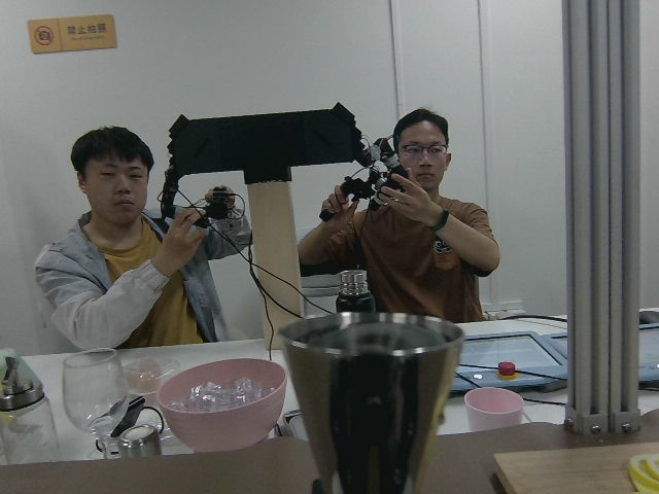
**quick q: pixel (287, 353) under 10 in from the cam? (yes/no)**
Yes.

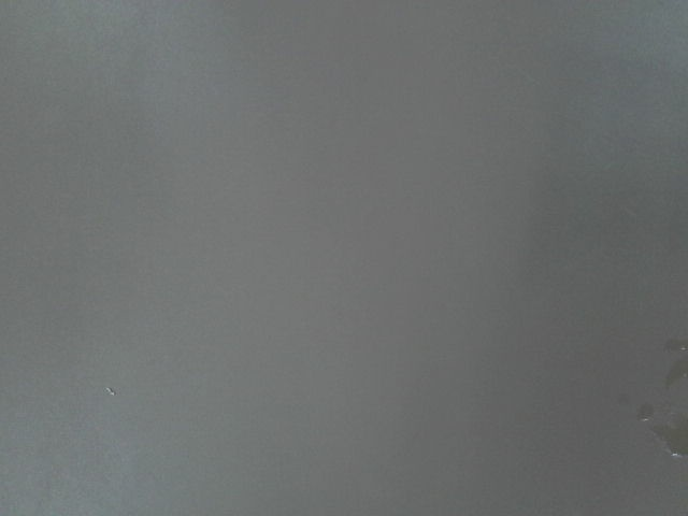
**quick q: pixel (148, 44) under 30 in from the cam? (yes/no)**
Yes.

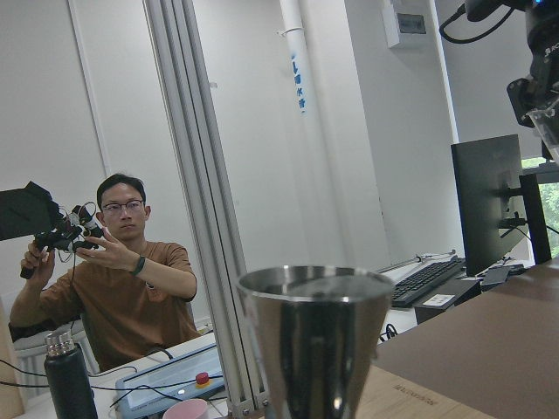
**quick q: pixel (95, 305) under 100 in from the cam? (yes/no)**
Yes.

